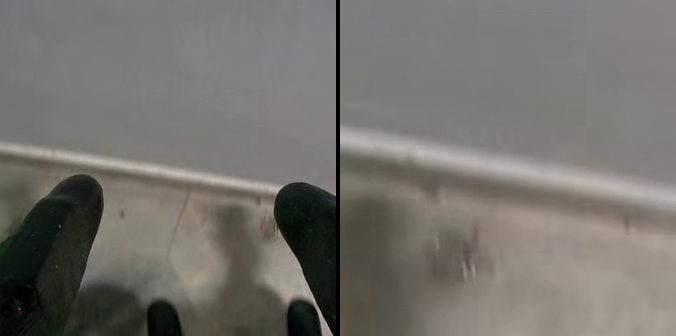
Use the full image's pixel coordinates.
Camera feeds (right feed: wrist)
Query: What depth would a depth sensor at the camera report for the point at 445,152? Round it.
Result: 61 cm
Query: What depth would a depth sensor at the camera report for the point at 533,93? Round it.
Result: 47 cm
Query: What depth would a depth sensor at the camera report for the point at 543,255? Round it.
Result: 67 cm
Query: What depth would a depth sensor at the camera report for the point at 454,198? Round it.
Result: 69 cm
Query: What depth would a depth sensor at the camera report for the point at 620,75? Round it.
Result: 42 cm
